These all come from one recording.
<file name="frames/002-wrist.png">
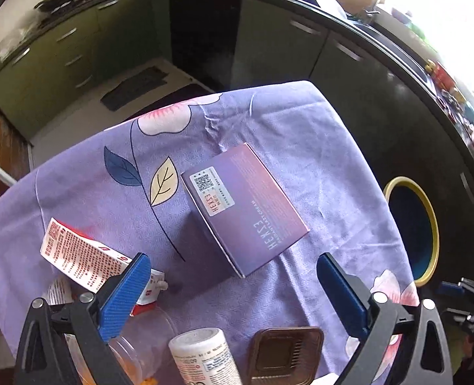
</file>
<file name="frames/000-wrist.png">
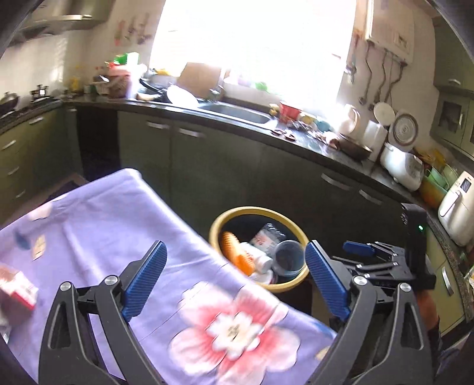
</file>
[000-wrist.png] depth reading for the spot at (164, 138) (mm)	768
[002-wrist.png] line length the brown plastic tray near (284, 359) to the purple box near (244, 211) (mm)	160
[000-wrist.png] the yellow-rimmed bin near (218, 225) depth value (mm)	389
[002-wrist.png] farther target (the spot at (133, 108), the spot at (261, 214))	spot at (133, 108)
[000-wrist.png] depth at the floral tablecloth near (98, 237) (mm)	228
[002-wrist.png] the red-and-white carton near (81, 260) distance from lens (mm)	117
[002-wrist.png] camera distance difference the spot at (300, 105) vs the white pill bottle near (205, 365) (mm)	150
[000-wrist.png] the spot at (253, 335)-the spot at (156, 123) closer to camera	spot at (253, 335)
